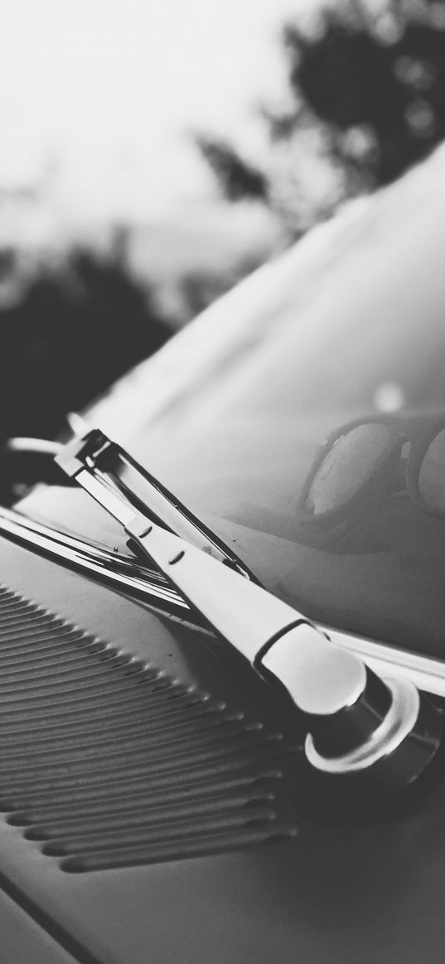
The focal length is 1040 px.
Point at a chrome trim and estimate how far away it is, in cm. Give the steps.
Pixel: (379, 736)
Endpoints: (323, 772), (419, 699)
Apparent span = sqrt((419 - 323)**2 + (772 - 699)**2) = 121 px
Real span ~ 3.7 cm
Depth = focal length * real span / apparent span = 1040 * 3.7 / 121 = 31.8 cm
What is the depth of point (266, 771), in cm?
34.0
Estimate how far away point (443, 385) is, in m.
0.420
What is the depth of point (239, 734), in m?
0.358
